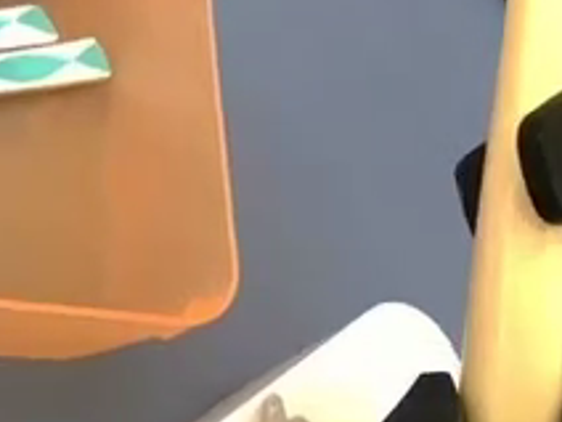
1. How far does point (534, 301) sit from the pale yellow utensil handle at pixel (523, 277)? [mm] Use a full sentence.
From the pale yellow utensil handle at pixel (523, 277) to point (534, 301) it is 3 millimeters.
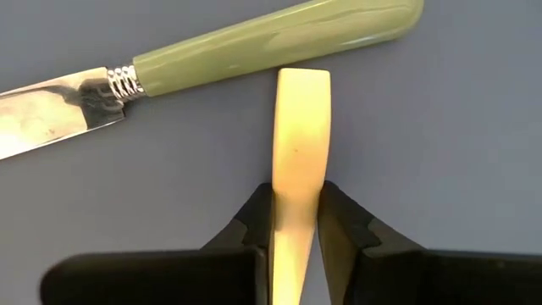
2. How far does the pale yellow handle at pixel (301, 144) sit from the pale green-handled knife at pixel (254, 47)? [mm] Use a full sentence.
From the pale green-handled knife at pixel (254, 47) to the pale yellow handle at pixel (301, 144) it is 34 millimeters.
